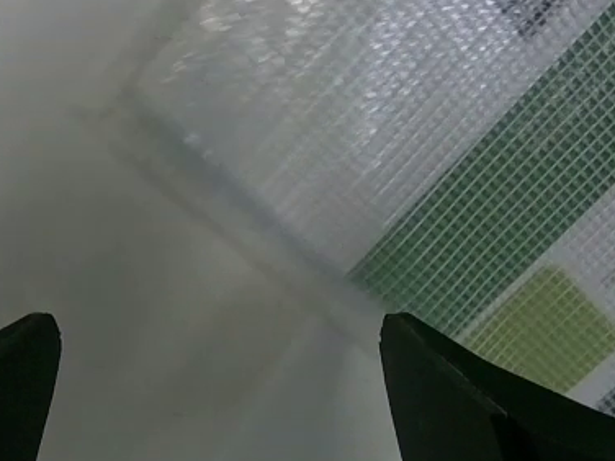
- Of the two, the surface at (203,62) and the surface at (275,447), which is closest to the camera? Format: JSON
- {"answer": "surface at (203,62)"}
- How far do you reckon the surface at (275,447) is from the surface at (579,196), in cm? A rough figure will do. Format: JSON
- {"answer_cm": 11}
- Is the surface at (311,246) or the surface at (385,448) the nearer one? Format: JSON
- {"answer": "surface at (311,246)"}
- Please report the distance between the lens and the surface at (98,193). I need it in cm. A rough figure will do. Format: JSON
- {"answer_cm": 15}
